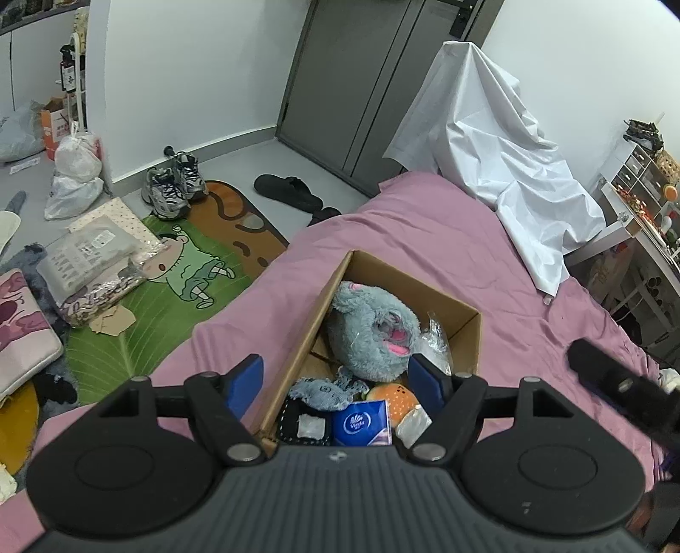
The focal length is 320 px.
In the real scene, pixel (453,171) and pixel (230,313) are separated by 59.9 cm, point to point.
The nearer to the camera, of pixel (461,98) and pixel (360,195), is pixel (461,98).
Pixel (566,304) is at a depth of 53.2 cm.
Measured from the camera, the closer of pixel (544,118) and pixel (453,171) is pixel (453,171).
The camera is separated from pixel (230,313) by 33.5 cm.
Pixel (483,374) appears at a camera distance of 37.1 cm.
